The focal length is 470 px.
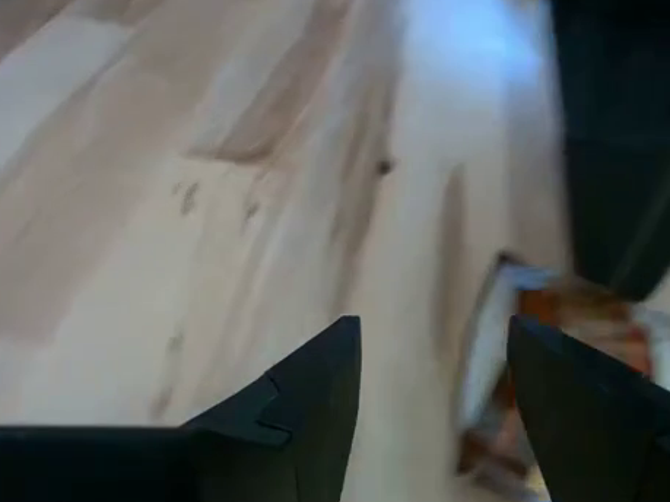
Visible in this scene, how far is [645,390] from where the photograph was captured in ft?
0.205

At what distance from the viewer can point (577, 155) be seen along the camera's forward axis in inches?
4.91

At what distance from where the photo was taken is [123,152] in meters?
0.186

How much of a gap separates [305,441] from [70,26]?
0.817 feet

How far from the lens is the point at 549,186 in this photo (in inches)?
7.50

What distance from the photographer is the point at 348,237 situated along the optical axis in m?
0.167

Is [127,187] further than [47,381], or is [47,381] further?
[127,187]

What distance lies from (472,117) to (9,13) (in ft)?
0.737

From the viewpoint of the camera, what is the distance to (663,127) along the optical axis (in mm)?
109

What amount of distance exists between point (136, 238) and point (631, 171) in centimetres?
15.1

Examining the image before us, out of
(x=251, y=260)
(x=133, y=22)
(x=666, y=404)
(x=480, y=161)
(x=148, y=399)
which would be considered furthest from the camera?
(x=133, y=22)

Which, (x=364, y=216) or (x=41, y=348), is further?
(x=364, y=216)

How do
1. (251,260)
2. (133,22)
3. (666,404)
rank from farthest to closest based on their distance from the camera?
1. (133,22)
2. (251,260)
3. (666,404)

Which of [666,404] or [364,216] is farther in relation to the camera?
[364,216]

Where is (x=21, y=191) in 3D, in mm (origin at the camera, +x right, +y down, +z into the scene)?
(-107, -20, 172)

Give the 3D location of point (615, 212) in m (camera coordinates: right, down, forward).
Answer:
(0.075, -0.010, 0.120)

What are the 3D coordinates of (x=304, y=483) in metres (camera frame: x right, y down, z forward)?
(-0.004, 0.031, 0.062)

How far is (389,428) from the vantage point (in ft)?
0.419

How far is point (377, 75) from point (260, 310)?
13.9 cm

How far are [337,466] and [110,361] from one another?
0.273ft

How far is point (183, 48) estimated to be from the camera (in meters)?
0.231

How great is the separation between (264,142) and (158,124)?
4.3cm

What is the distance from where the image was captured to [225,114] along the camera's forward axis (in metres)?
0.204
